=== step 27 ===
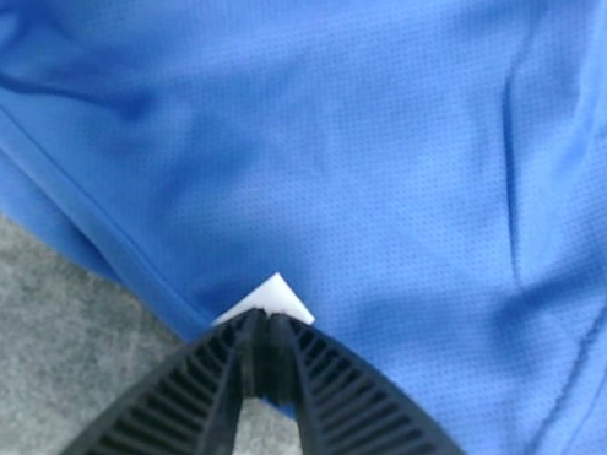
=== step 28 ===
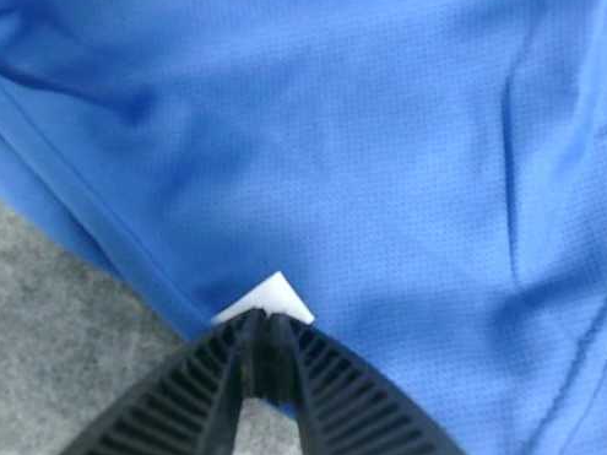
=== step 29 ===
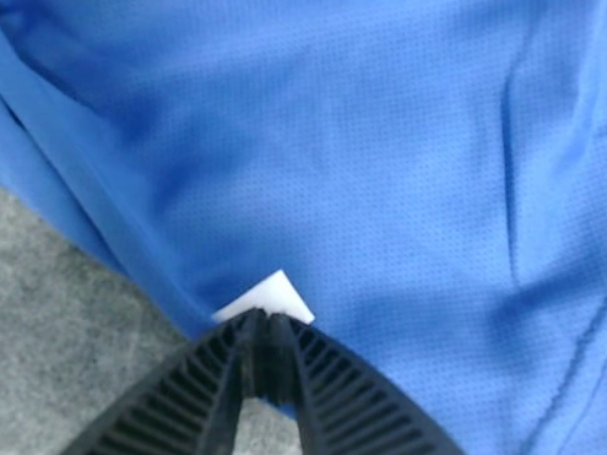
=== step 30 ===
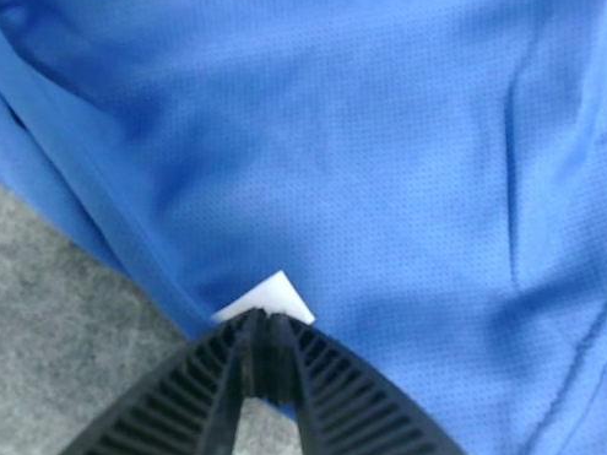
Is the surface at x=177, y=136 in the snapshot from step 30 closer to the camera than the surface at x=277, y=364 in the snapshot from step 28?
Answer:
nope
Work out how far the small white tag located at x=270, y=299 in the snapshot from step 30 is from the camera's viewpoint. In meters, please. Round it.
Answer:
0.13
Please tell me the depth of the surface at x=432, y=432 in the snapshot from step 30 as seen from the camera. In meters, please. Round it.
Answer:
0.09
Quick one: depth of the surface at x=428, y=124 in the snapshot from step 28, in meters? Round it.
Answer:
0.14
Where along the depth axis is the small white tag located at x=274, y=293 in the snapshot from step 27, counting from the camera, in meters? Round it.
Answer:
0.13
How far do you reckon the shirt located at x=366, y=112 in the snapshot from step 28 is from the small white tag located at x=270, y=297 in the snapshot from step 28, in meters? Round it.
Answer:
0.05
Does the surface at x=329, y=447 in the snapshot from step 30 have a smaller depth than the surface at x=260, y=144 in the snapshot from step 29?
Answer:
yep
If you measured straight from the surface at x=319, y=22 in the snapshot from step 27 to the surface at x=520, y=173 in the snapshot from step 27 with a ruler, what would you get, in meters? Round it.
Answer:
0.06
